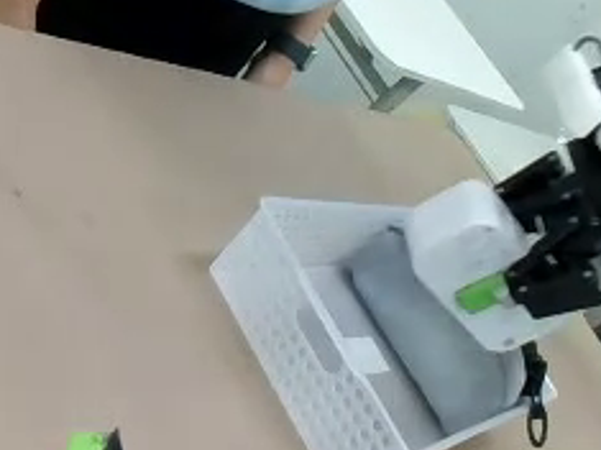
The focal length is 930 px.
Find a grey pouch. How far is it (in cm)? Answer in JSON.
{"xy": [469, 387], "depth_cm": 74.5}
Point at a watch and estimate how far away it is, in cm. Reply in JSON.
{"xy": [280, 42], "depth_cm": 103.0}
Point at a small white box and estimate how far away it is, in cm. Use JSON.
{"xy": [366, 425], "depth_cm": 58.6}
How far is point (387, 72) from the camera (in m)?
1.53
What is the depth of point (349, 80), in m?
1.62
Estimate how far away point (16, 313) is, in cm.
50.9
